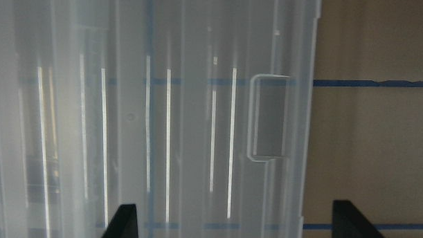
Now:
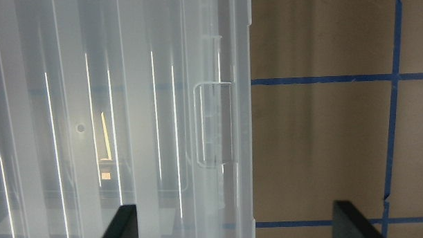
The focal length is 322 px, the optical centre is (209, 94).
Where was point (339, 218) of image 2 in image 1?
on the gripper
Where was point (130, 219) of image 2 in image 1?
on the gripper
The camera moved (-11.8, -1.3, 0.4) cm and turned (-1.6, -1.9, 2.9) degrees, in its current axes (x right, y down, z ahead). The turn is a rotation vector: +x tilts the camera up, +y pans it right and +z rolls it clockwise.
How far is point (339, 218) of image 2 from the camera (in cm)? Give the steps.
Same point in image 1: it moves with the camera, so can't triangulate
Estimated depth ≈ 13.7 cm
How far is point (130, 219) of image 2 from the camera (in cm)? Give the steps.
Same point in image 1: it moves with the camera, so can't triangulate
Estimated depth ≈ 13.3 cm
